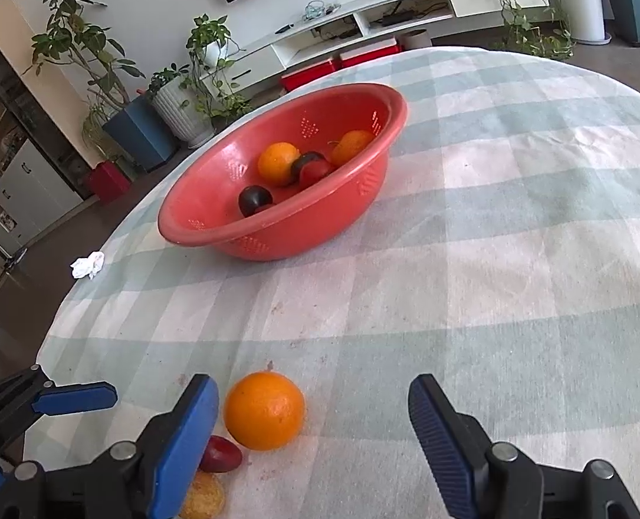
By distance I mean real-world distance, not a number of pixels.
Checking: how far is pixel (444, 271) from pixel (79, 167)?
My estimate is 3566 mm.
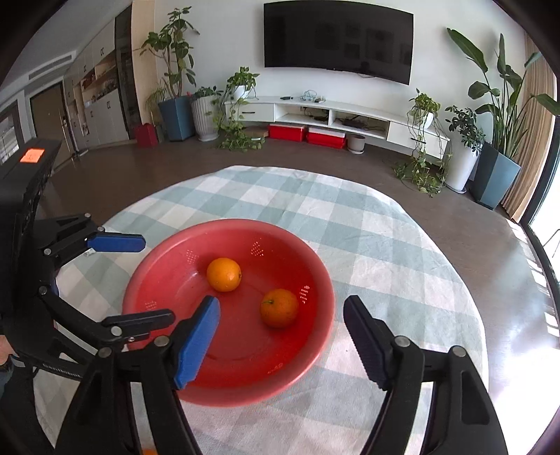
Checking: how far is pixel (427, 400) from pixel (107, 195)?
My estimate is 2257 mm.
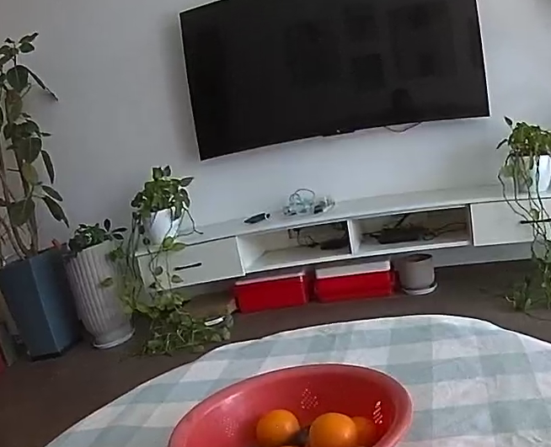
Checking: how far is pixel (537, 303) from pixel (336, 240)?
My estimate is 976 mm.
